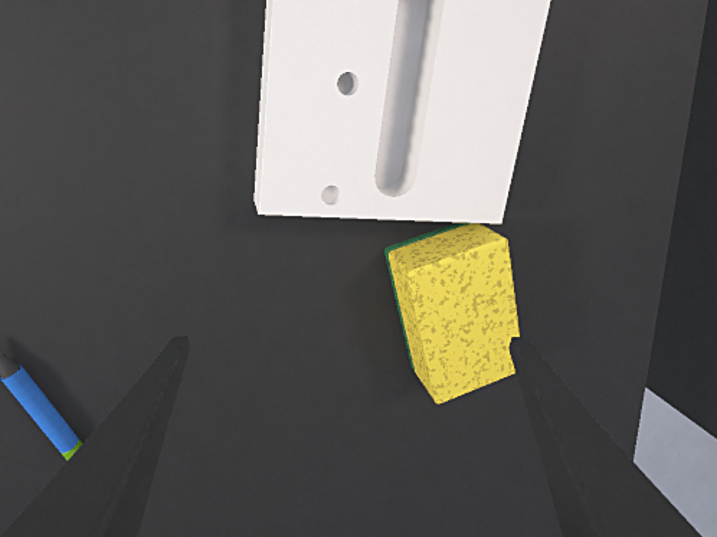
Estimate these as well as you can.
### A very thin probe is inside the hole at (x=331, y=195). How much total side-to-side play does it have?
11 millimeters

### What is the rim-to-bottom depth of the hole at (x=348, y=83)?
9 millimeters

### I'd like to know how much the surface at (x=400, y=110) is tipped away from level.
0°

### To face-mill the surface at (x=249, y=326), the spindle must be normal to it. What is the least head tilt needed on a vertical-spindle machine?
0°

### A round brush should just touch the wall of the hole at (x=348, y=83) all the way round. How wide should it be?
11 millimeters

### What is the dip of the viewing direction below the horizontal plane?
61°

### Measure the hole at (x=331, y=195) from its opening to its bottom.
4 millimeters

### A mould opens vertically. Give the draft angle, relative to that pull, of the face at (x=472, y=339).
90°

